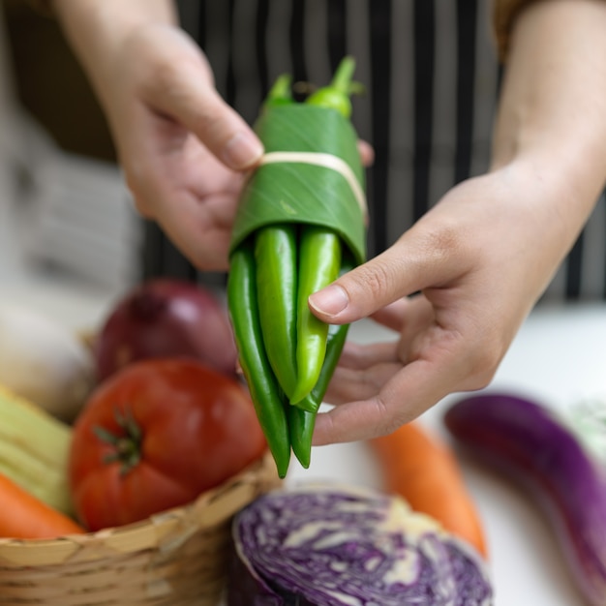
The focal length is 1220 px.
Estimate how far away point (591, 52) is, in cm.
51.6
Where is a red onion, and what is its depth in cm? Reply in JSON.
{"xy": [166, 327], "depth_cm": 60.1}
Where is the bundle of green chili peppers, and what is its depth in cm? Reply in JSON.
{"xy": [283, 301], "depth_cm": 41.8}
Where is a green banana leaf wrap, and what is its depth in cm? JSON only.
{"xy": [304, 177], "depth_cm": 45.3}
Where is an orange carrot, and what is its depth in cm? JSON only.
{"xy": [429, 480], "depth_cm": 58.7}
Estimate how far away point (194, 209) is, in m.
0.519
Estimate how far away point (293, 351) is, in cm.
41.1
